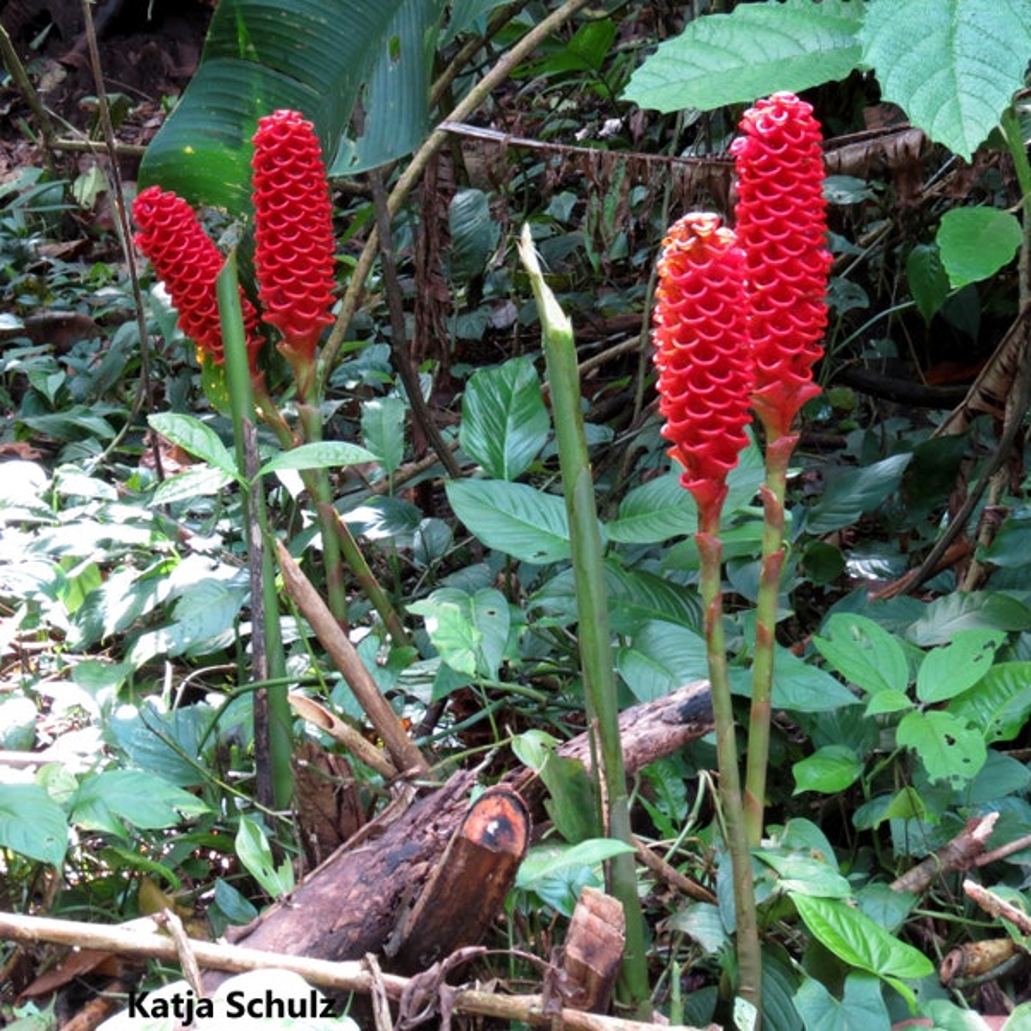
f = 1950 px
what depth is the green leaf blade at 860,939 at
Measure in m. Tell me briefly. It's roughly 1.34 m from the lens.
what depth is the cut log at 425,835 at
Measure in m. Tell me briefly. It's roughly 1.42 m from the lens.
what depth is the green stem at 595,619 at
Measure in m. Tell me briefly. It's roughly 1.30 m from the lens.
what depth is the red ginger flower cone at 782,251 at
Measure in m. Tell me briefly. It's roughly 1.28 m from the lens.
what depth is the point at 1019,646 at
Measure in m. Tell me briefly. It's roughly 1.72 m from the lens.
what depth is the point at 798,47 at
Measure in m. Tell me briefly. It's roughly 1.46 m from the lens.
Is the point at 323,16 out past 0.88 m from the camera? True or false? True
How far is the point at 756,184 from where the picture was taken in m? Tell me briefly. Somewhere near 1.28 m.
